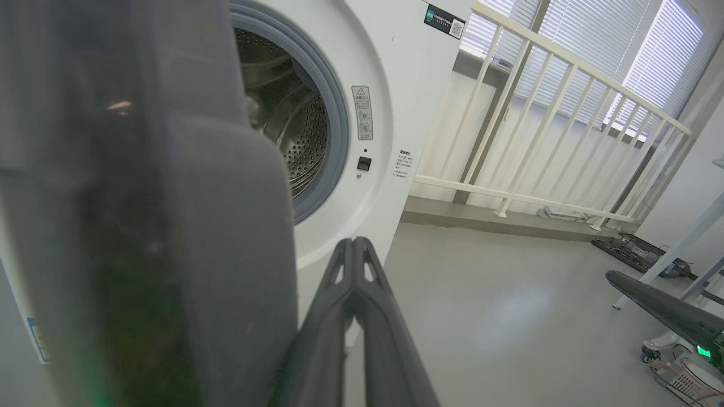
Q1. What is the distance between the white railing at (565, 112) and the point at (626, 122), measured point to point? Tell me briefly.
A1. Just about 0.38 m.

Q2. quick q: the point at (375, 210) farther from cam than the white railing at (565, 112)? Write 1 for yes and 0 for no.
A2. 0

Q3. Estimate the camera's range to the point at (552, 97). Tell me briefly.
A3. Roughly 1.21 m from the viewpoint.

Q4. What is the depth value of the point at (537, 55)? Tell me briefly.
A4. About 1.12 m.

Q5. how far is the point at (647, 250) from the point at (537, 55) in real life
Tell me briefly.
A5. About 1.25 m, straight-line.

